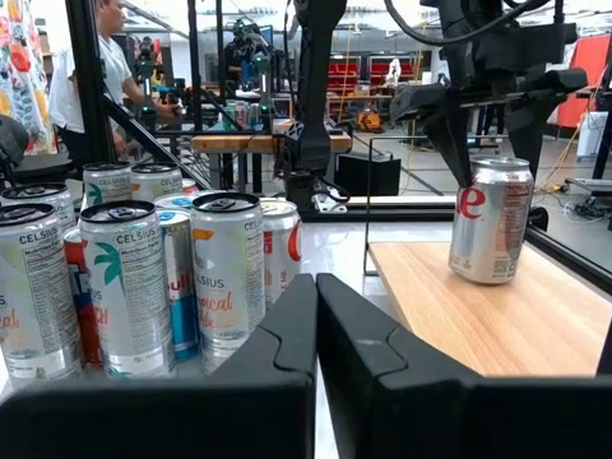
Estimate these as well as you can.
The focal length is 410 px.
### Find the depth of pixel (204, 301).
about 33.7 cm

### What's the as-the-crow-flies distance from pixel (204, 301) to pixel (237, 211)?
about 8.5 cm

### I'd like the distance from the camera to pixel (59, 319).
about 30.2 cm

